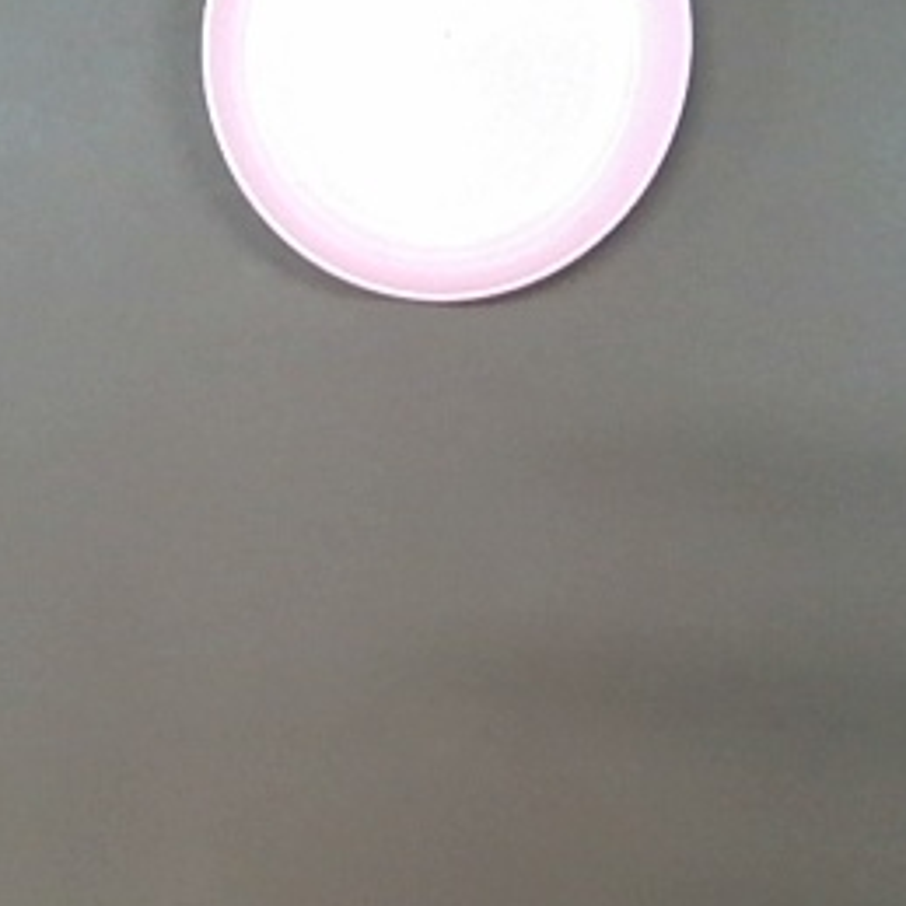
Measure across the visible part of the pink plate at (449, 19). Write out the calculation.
True size ≈ 19.8 cm
Opposite edges: (204, 43), (690, 43)
Size in pixels = 690 - 204 = 486 px
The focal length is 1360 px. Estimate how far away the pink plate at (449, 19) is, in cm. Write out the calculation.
Depth = focal length × true size / size in pixels = 1360 × 19.8 / 486 = 55.4 cm
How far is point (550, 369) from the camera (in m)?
0.601
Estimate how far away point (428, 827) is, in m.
0.658
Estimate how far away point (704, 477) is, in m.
0.611
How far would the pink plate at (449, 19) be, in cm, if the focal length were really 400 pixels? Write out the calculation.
Depth = focal length × true size / size in pixels = 400 × 19.8 / 486 = 16.3 cm
